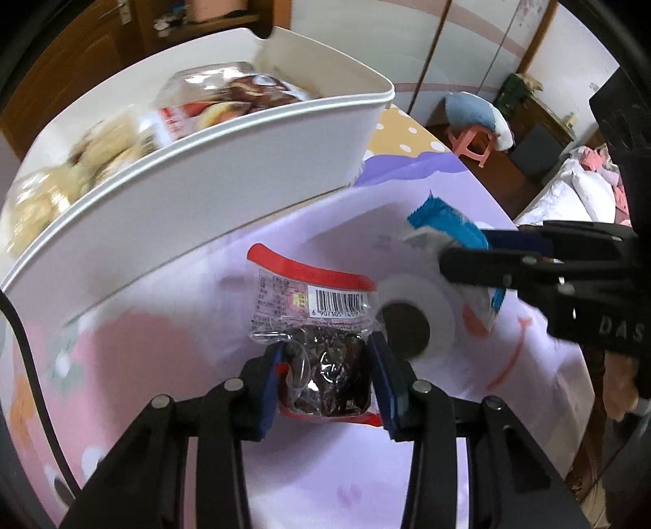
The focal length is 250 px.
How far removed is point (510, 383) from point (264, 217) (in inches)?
8.82

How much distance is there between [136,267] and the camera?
0.128 meters

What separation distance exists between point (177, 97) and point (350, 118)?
158mm

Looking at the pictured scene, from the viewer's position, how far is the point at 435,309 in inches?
6.12

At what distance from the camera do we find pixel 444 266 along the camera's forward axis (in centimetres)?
11.4

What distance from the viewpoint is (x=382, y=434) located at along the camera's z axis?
0.123 meters

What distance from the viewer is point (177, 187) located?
0.098 metres

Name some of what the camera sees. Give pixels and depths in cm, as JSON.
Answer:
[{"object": "white bin", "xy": [228, 174], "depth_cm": 11.0}, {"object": "pink stool", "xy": [473, 145], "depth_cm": 123.4}, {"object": "table", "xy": [162, 358], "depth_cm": 12.6}]

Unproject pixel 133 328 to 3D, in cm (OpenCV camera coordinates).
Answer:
(-12.8, 3.5, 13.0)

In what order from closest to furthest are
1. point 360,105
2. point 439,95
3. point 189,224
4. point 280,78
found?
1. point 360,105
2. point 189,224
3. point 280,78
4. point 439,95

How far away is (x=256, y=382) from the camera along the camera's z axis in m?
0.078

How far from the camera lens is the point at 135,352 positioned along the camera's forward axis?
124 mm

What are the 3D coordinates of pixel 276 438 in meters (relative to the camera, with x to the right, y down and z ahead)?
(-0.027, 0.092, 0.118)

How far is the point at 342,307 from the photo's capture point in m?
0.111

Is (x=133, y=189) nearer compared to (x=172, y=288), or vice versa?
(x=133, y=189)

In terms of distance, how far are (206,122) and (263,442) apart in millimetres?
190

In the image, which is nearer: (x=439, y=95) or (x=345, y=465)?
(x=345, y=465)

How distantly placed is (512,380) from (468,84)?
1793 mm
